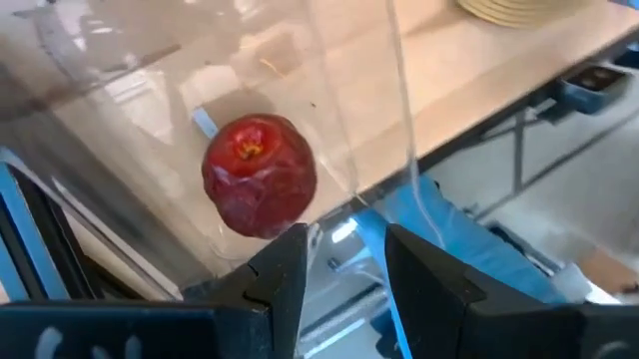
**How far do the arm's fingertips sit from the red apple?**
95 mm

